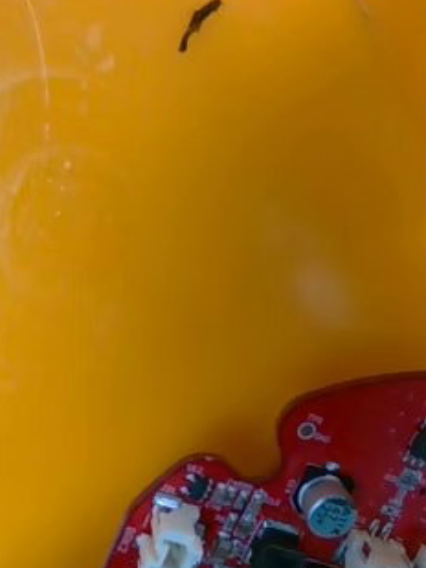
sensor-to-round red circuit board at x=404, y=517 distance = 4 inches
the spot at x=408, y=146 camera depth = 4 inches
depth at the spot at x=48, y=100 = 4 inches
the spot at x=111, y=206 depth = 4 inches
